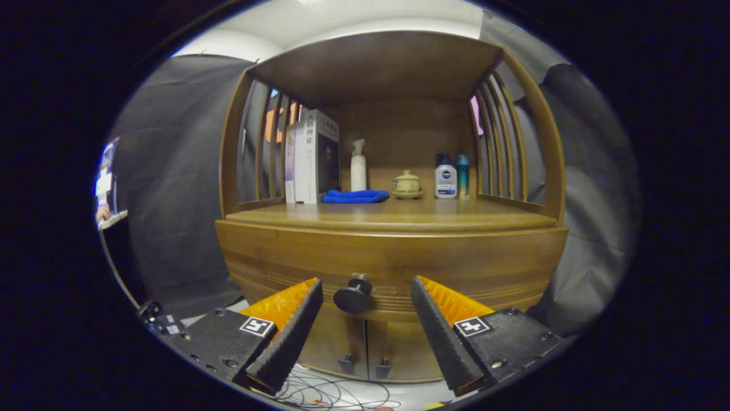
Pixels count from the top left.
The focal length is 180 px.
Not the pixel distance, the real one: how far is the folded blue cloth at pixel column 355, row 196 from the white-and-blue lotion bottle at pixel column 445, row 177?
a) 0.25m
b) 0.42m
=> a) 0.25m
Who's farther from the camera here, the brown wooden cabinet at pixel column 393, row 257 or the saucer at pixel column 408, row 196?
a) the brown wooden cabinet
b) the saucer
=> b) the saucer
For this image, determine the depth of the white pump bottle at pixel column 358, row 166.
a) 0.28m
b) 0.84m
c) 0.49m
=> c) 0.49m
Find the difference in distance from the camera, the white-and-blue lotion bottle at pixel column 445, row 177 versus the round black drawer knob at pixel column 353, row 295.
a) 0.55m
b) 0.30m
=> b) 0.30m
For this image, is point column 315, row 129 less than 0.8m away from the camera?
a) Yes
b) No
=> a) Yes
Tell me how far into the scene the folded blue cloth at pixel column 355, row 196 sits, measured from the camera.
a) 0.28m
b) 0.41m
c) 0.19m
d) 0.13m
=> b) 0.41m
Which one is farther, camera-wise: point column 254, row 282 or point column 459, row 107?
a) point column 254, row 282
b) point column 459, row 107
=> b) point column 459, row 107
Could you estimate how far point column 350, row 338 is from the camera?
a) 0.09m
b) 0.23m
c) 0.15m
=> b) 0.23m
